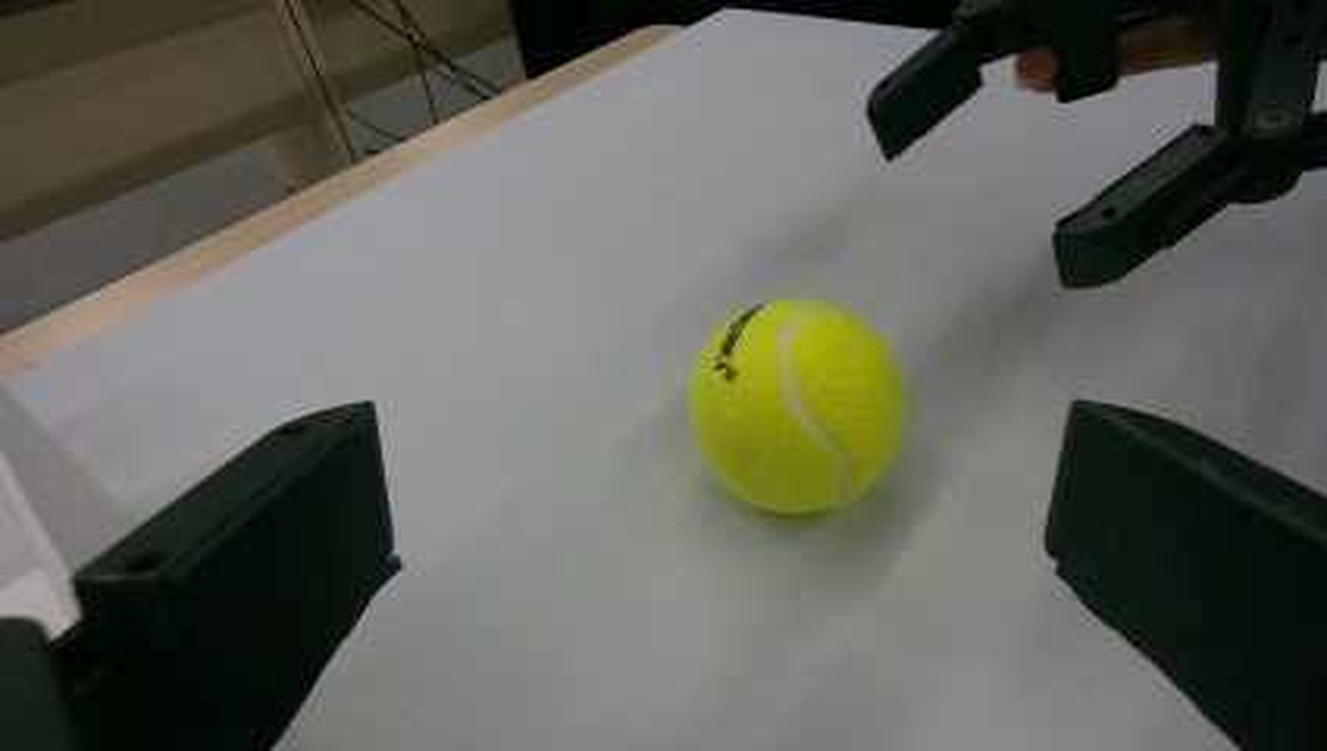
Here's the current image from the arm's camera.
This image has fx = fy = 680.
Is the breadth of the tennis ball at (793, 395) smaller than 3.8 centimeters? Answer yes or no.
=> no
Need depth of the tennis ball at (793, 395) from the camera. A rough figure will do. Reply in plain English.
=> The distance from the camera to the tennis ball at (793, 395) is 19 centimeters.
